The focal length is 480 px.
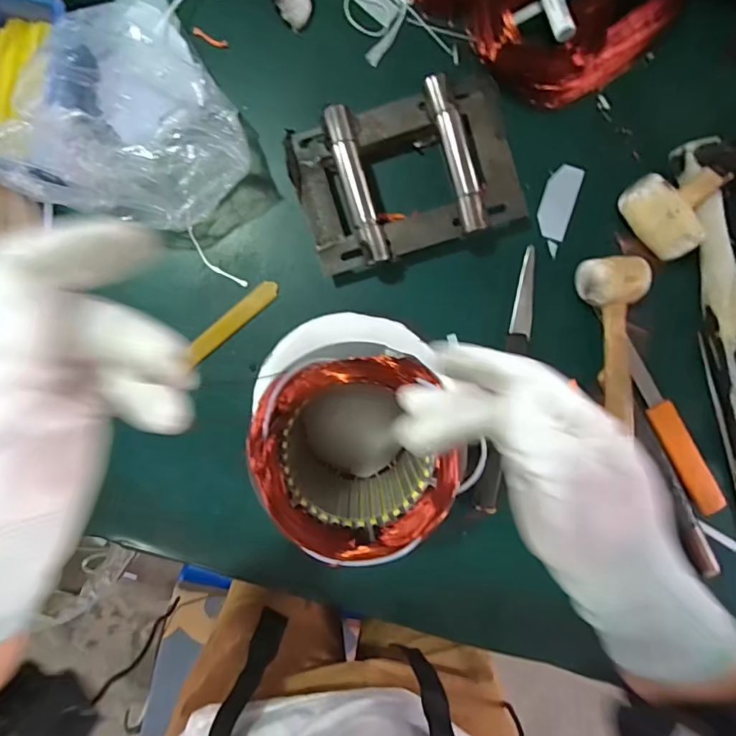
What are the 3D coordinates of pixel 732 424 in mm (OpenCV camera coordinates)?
(365, 57, 493)

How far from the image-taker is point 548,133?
480 millimetres

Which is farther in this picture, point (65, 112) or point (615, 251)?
point (615, 251)

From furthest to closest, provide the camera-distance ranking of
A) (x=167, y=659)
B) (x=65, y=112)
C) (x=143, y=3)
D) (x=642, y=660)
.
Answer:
(x=167, y=659)
(x=143, y=3)
(x=65, y=112)
(x=642, y=660)

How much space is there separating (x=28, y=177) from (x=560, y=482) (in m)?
0.457

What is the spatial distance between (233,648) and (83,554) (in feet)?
2.034

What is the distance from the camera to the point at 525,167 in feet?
1.588

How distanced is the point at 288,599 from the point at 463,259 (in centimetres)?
44.2

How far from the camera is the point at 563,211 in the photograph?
48.8cm

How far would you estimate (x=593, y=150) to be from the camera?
479 millimetres

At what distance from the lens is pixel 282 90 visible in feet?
1.551

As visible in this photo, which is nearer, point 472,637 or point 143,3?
point 143,3

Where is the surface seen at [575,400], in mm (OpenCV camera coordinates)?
(101, 16, 239)

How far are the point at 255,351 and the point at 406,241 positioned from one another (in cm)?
18.7

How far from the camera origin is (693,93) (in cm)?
49.4

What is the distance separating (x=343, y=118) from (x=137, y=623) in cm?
144.5

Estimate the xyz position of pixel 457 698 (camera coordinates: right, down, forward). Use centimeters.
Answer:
(9.2, 34.1, 49.4)

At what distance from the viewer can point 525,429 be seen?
229 mm

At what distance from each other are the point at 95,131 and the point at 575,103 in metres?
0.448

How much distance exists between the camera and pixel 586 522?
0.707ft

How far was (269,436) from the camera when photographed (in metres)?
0.322

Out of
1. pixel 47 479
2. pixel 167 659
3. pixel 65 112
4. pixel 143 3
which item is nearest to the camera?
pixel 47 479

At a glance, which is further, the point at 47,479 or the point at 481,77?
the point at 481,77
